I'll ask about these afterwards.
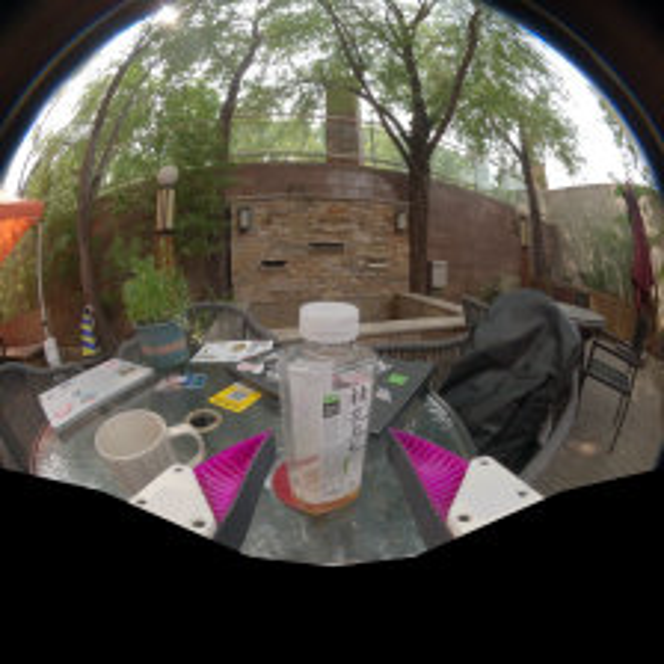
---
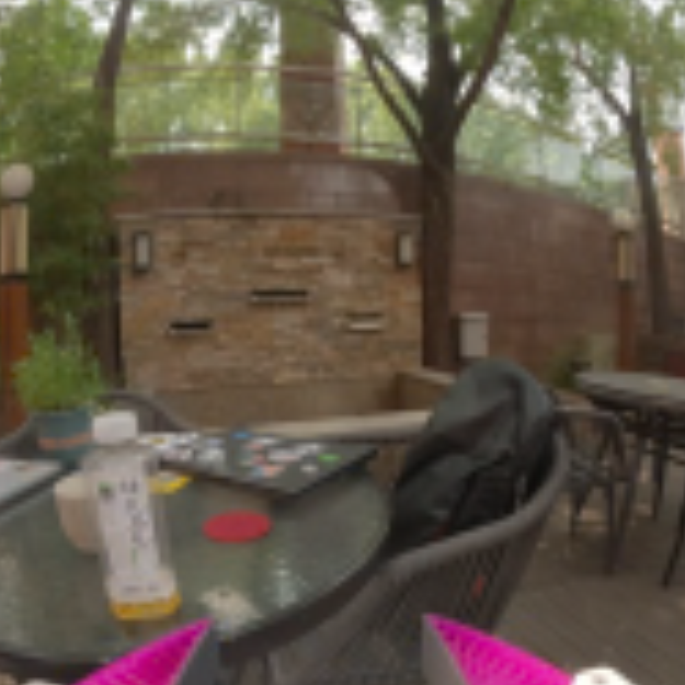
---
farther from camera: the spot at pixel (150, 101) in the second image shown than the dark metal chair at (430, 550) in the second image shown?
Yes.
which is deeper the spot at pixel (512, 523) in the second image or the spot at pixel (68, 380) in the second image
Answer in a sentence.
Between the spot at pixel (512, 523) in the second image and the spot at pixel (68, 380) in the second image, the greater distance from the camera belongs to the spot at pixel (68, 380) in the second image.
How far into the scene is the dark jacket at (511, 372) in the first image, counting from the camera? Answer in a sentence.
The depth of the dark jacket at (511, 372) in the first image is 1.4 ft.
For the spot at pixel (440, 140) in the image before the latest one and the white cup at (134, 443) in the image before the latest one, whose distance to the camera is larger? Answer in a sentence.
Between the spot at pixel (440, 140) in the image before the latest one and the white cup at (134, 443) in the image before the latest one, the one lying at greater depth is the spot at pixel (440, 140) in the image before the latest one.
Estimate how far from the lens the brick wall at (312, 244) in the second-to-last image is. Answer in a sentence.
From where the picture was taken, the brick wall at (312, 244) in the second-to-last image is about 10.8 ft away.
